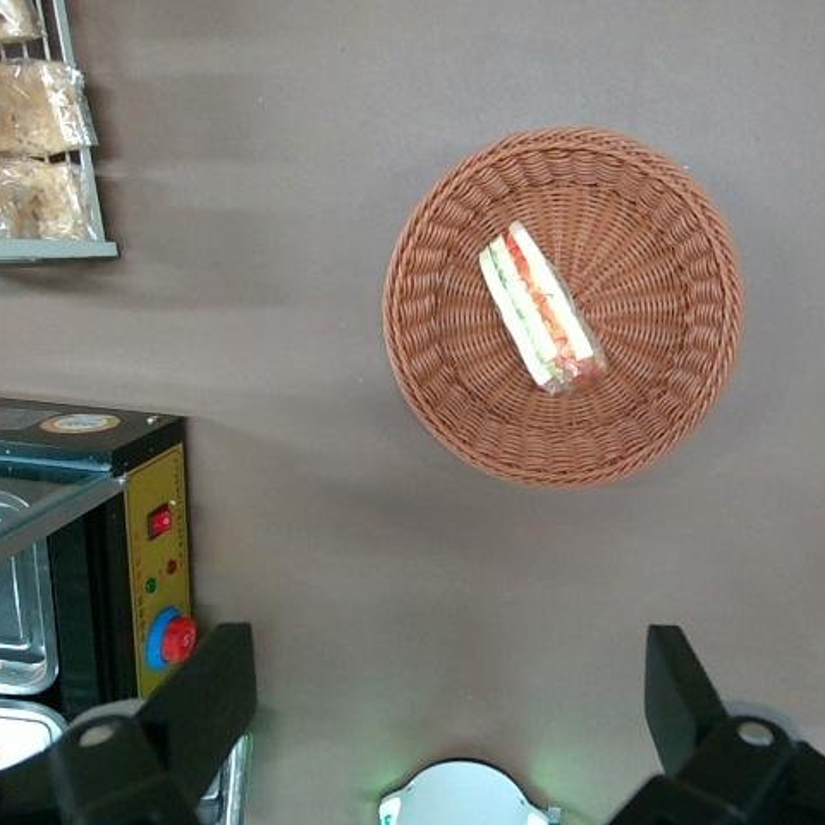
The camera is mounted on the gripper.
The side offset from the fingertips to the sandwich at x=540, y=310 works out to 4.1 centimetres to the right.
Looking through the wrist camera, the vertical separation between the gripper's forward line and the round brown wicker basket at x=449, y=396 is 0.2 centimetres up.
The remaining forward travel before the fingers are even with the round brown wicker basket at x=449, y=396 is 44.3 centimetres.
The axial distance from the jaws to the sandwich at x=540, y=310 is 35.8 centimetres.
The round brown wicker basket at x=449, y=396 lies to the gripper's left.
